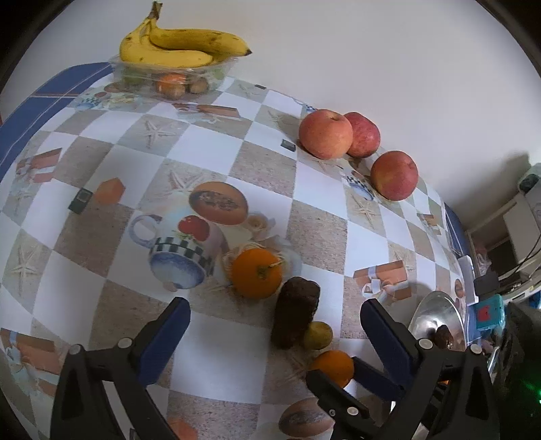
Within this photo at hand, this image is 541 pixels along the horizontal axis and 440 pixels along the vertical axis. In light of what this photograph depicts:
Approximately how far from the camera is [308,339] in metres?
0.136

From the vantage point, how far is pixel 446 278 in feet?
0.877

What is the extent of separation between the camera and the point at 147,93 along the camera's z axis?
0.204m

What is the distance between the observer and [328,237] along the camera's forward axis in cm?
20.0

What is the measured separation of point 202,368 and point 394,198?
317mm

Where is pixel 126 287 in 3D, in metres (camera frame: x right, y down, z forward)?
(-0.105, 0.035, 0.118)

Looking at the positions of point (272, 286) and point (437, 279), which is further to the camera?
point (437, 279)

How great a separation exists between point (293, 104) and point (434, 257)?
357 mm

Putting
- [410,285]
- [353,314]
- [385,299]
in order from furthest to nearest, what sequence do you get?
[410,285], [385,299], [353,314]

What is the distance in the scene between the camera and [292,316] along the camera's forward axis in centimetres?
13.4

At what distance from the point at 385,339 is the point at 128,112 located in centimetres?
32.5

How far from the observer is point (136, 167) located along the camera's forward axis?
155mm

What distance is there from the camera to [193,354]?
0.118m

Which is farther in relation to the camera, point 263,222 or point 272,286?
point 263,222

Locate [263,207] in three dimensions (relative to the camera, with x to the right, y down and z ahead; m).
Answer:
(-0.010, -0.028, 0.187)

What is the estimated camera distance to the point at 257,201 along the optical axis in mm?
187

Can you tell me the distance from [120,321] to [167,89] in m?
0.276

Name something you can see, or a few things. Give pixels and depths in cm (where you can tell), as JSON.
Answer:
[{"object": "clear plastic tub", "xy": [172, 76]}, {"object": "dark brown fruit", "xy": [297, 311], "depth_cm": 13.4}, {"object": "small yellow-green fruit", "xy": [317, 335], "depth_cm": 13.8}]
